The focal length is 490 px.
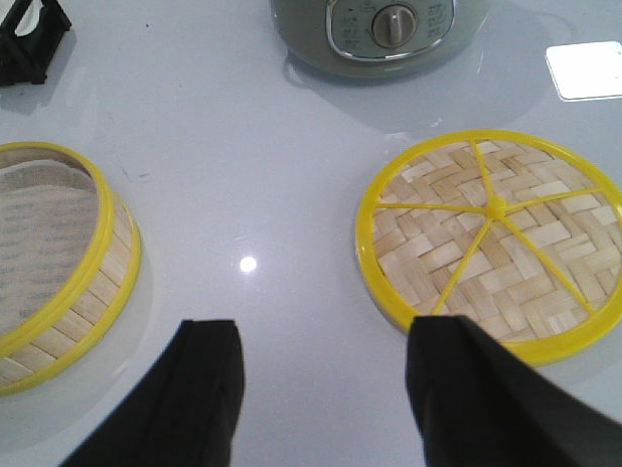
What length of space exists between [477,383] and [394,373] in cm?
29.9

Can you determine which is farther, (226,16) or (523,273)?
(226,16)

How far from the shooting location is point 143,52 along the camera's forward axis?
24.78 inches

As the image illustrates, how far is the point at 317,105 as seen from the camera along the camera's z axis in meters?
0.538

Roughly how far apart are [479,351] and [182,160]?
468 millimetres

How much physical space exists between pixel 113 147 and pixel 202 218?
0.505 ft

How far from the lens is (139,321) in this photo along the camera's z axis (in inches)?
16.68

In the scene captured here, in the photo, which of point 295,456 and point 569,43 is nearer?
point 295,456

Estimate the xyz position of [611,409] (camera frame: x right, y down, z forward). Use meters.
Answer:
(0.205, 0.120, 0.344)

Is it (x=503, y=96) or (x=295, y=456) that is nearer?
(x=295, y=456)

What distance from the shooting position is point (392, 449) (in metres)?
0.347

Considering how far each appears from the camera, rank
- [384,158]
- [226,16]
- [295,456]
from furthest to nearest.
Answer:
[226,16] > [384,158] > [295,456]

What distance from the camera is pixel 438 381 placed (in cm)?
8.9

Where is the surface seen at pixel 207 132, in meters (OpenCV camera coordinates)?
(-0.112, -0.110, 0.537)

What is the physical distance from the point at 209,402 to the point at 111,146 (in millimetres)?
521

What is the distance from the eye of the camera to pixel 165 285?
440 mm

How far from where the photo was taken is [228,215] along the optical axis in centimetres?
47.3

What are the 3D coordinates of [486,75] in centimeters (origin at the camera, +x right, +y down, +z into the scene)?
(18.8, -16.9, 52.9)

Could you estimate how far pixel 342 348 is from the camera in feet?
1.278

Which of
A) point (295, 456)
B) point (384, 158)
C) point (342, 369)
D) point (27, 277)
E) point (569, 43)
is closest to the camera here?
point (295, 456)

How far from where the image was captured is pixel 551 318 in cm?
35.8

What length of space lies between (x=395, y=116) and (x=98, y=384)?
371 mm

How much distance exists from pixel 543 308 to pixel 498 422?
314 millimetres
